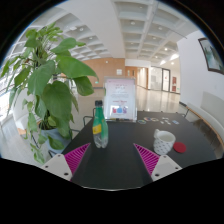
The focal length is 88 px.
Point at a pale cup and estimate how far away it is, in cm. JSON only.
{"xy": [164, 142], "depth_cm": 27.9}
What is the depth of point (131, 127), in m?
0.552
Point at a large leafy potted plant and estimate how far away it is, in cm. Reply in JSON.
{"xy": [45, 85], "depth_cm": 23.1}
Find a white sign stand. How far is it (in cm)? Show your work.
Location: (120, 98)
Opposite edges: (120, 78), (120, 118)
Apparent size = 118 − 78 = 40 px
Physical size ≈ 30.0 cm
Depth = focal length × physical size / apparent size = 88 × 30.0 / 40 = 66.0 cm
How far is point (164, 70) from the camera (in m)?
6.350
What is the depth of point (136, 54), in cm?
545.5
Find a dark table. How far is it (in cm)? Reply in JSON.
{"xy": [120, 165], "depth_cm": 27.7}
